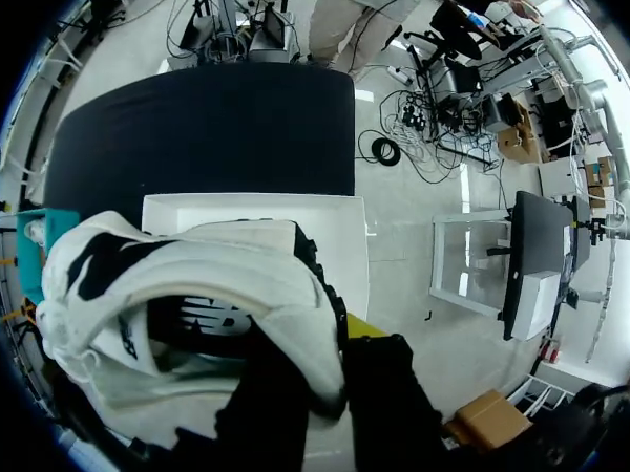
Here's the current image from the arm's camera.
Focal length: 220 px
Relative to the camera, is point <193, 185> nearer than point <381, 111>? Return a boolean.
True
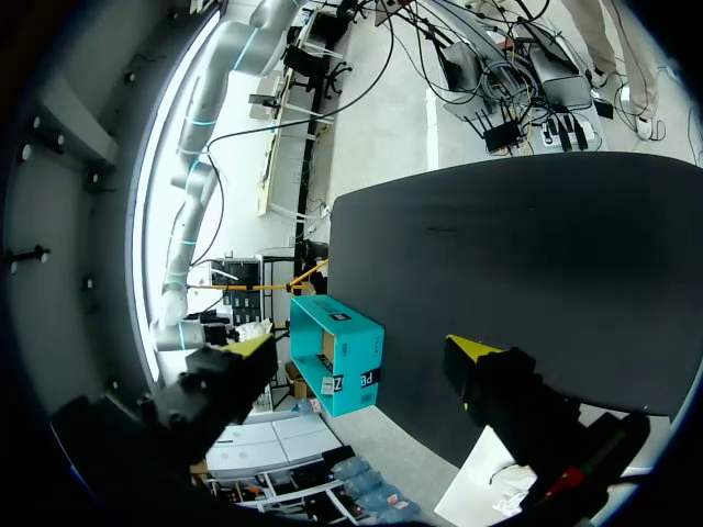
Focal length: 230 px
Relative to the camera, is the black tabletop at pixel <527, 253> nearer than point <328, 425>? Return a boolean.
True
